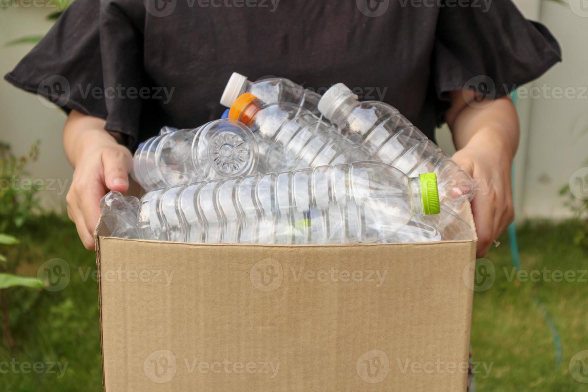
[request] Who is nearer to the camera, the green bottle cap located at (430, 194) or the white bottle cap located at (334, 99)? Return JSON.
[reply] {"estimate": "green bottle cap"}
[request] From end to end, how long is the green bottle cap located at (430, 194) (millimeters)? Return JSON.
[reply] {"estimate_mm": 28}
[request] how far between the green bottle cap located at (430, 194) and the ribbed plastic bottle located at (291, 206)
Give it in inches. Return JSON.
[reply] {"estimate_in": 4.0}
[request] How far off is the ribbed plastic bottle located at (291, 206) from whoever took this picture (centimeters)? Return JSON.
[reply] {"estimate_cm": 57.6}
